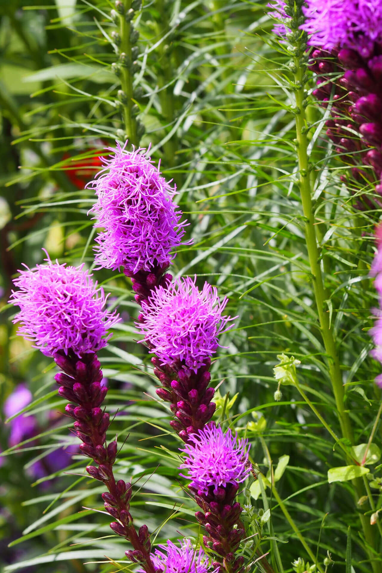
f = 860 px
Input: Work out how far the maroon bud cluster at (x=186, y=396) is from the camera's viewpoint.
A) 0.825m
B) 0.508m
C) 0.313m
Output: B
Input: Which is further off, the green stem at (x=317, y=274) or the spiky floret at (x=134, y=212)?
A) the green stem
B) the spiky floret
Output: A
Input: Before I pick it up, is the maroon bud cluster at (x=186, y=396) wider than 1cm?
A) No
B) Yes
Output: B
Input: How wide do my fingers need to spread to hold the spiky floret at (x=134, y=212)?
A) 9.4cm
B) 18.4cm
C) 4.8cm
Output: C
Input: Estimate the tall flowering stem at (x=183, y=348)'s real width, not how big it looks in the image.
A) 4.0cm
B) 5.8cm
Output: A
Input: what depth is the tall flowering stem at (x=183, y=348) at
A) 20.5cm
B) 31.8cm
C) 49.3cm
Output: C
